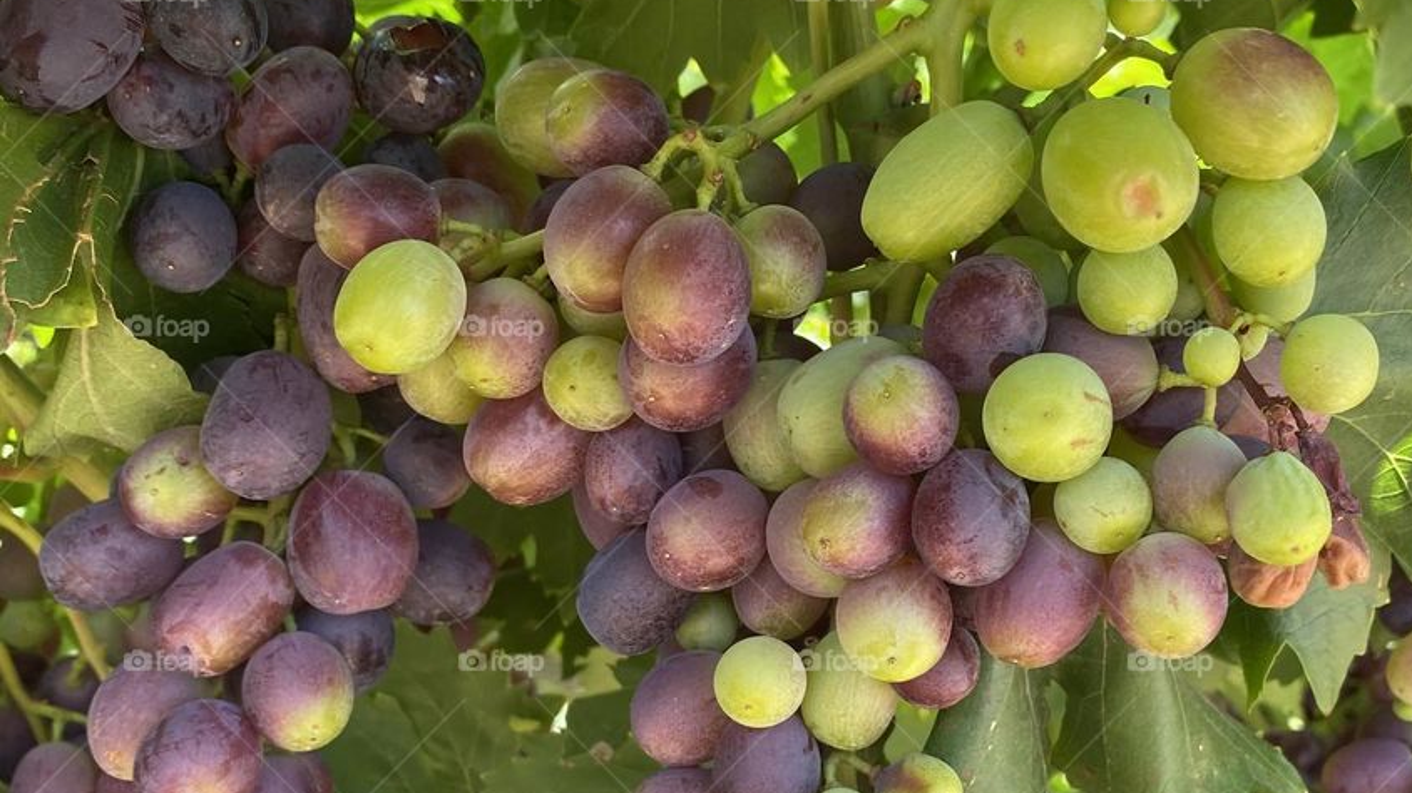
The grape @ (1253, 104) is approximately 2.3 centimetres in width.
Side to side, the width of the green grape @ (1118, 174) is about 2.1 centimetres.
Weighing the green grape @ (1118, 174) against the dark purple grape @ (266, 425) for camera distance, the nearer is the green grape.
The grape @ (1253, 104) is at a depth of 28.0 centimetres.
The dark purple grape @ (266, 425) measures 2.2 centimetres across.
